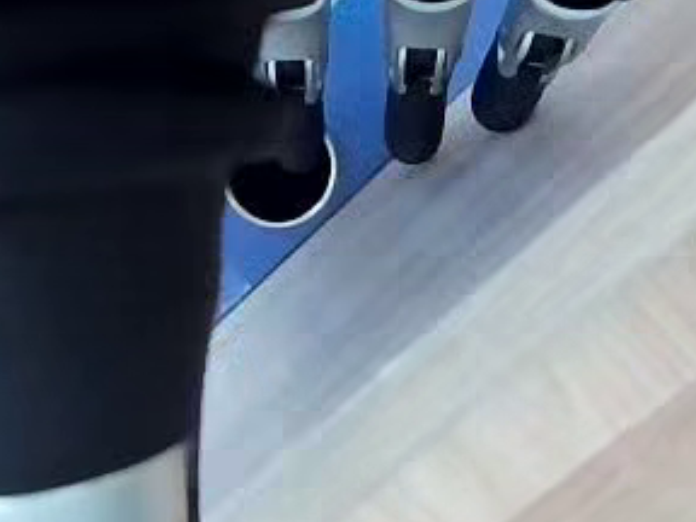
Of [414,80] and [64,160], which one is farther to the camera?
[414,80]

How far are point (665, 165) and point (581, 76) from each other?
0.04m

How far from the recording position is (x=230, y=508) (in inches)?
6.02

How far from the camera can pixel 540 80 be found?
0.15m

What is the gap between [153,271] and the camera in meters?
0.06

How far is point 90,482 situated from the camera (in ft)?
0.21

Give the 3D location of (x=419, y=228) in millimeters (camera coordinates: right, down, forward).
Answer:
(16, -7, 175)

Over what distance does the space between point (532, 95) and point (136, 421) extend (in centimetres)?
12.1

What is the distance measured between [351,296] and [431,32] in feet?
0.21

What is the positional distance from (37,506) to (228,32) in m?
0.04

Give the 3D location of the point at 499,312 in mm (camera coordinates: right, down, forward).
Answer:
(31, 11, 153)

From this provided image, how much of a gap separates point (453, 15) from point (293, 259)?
90 mm

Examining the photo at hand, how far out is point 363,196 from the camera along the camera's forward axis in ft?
0.68

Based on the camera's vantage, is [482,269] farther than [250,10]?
Yes

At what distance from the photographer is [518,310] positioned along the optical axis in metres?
0.15

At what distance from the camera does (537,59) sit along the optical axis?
143mm

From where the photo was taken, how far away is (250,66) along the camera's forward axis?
2.35 inches

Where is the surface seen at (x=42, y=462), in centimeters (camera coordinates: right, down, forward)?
(-2.7, 1.8, 6.1)

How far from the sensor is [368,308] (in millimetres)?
166

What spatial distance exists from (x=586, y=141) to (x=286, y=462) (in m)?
0.09
